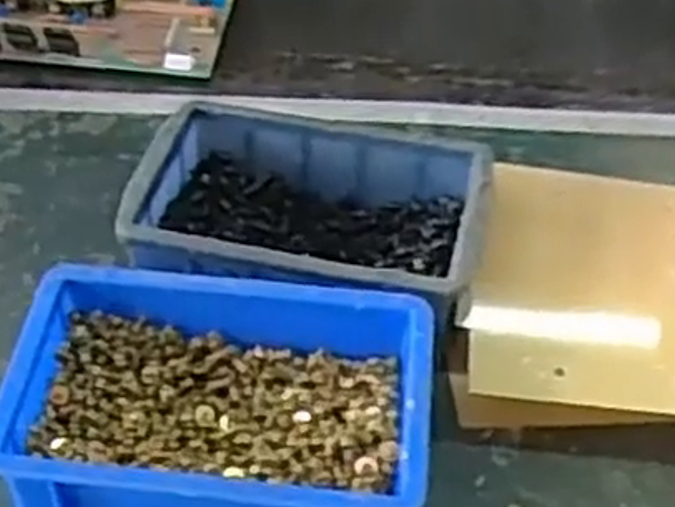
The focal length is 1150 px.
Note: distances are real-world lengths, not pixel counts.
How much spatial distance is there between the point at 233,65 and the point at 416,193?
0.179 m

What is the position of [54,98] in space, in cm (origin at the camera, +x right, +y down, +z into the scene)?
(-15.3, -8.4, 61.5)

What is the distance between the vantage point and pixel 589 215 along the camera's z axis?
0.500 metres

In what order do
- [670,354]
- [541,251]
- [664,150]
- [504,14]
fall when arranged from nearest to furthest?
1. [670,354]
2. [541,251]
3. [664,150]
4. [504,14]

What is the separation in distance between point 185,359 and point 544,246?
0.529ft

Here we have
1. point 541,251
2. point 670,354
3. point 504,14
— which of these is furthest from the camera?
point 504,14

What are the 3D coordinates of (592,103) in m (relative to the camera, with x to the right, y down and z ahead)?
(0.134, -0.079, 0.616)

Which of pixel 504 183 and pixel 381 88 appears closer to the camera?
pixel 504 183

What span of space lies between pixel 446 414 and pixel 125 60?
11.39 inches

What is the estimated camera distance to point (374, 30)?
0.666m

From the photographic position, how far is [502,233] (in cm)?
49.9

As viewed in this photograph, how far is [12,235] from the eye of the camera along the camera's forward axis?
53.0cm

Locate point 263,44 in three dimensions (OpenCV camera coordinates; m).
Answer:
(-0.043, -0.121, 0.663)

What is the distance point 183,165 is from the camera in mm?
521

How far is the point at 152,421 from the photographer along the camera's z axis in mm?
420

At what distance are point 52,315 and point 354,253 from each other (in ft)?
0.488

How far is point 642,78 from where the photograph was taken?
2.061ft

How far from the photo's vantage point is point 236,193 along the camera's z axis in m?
0.521

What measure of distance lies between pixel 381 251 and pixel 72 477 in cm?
19.0

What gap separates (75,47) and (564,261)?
0.299 m

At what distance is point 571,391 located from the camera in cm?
43.2

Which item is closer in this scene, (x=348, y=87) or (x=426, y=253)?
(x=426, y=253)

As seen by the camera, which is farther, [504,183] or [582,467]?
[504,183]
